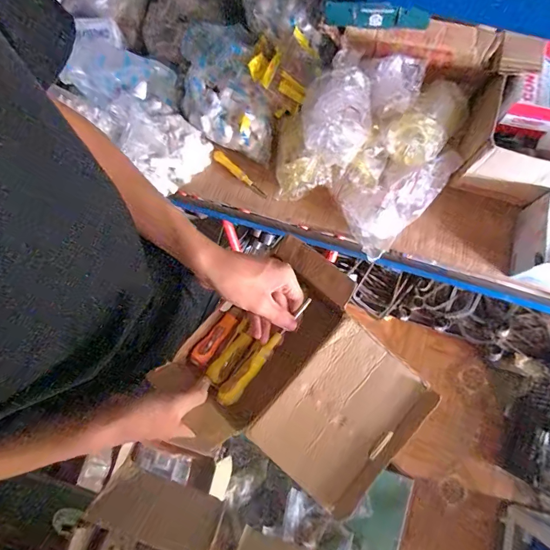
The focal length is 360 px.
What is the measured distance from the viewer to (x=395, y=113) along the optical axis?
0.628 metres

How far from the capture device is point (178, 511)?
0.557 metres

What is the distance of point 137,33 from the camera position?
82.1cm

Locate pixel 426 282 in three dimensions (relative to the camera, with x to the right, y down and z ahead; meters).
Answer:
(0.504, 0.023, 1.185)

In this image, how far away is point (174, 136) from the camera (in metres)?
0.712

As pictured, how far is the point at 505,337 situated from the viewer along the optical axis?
1.201m

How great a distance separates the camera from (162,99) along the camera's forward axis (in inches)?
29.71

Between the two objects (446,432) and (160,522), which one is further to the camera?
(446,432)

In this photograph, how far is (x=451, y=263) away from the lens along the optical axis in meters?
0.726

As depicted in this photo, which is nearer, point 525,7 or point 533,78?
point 525,7

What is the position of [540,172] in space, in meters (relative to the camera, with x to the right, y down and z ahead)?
(0.461, -0.179, 0.617)

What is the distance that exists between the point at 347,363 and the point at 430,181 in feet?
1.471

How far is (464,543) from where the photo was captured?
52.34 inches

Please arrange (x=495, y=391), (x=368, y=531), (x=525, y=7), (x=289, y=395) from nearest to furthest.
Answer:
(x=525, y=7)
(x=289, y=395)
(x=368, y=531)
(x=495, y=391)

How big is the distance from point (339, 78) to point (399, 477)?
1152mm

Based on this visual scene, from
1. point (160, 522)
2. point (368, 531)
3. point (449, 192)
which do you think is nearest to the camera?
point (160, 522)

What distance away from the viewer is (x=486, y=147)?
0.613 meters

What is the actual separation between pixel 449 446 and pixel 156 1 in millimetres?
1710

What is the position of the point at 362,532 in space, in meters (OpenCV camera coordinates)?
(0.266, 0.778, 1.079)

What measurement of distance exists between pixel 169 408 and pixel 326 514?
933 millimetres

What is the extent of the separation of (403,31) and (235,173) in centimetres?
40.4

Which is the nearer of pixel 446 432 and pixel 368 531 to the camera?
pixel 368 531

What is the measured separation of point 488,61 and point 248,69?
42.7 centimetres
